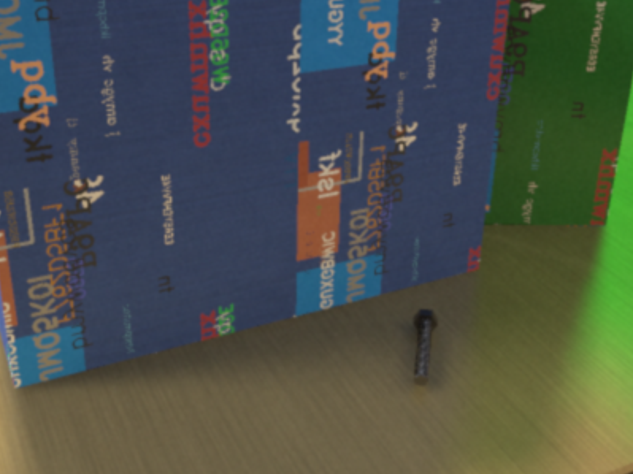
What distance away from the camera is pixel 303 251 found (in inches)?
15.73

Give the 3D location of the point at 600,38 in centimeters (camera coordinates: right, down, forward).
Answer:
(13.8, -9.6, 43.7)

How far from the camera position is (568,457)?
343mm

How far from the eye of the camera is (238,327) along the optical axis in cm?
40.4

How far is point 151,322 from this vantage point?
38.4cm

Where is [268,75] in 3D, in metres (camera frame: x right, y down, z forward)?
(-0.018, -0.062, 0.352)

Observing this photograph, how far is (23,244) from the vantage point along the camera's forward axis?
1.127 feet

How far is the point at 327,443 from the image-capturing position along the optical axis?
1.143 ft

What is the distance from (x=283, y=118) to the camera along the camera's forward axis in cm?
36.3

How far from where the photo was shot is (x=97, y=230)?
353 mm

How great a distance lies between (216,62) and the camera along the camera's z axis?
0.340 m
